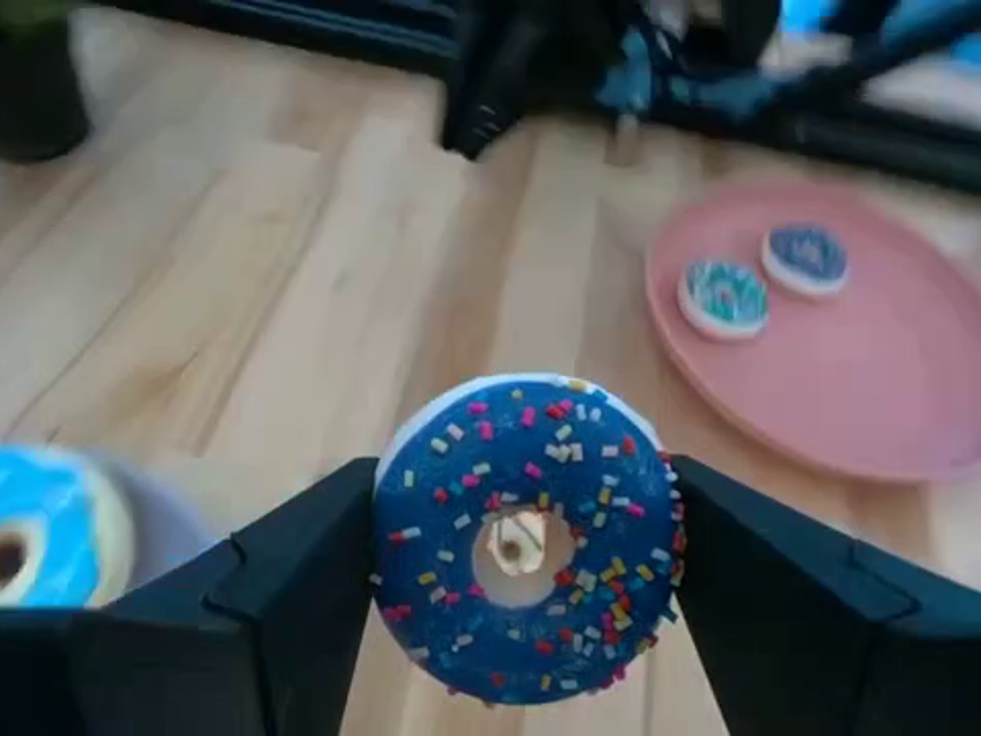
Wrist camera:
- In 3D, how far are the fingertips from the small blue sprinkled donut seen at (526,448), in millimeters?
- 20 mm
